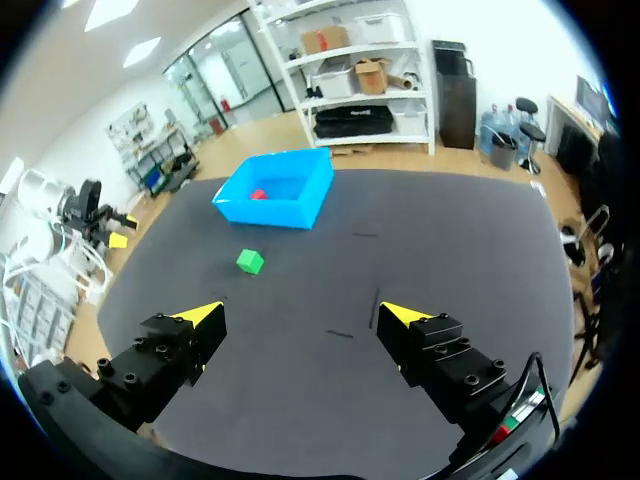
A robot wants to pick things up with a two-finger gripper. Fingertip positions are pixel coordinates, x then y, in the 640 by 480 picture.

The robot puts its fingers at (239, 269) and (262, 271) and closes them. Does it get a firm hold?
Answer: Yes

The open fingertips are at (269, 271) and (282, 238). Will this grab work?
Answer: No

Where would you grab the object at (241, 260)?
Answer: [[243, 281], [259, 248]]

